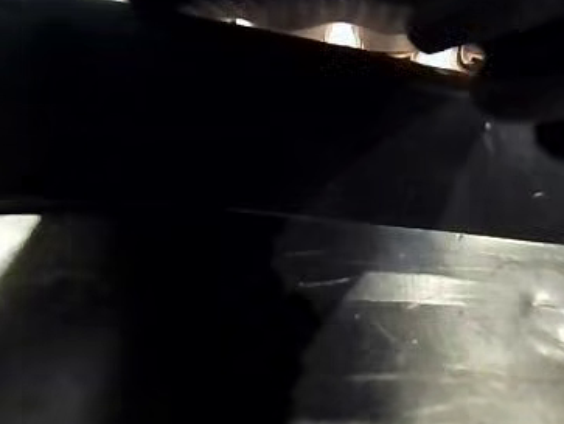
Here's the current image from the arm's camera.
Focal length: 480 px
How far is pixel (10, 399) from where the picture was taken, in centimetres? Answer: 9.6 cm from the camera.
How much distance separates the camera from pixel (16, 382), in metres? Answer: Around 0.098 m.
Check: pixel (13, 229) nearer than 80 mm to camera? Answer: no
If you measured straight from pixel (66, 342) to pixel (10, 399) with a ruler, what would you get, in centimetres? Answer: Estimated: 1.5 cm.
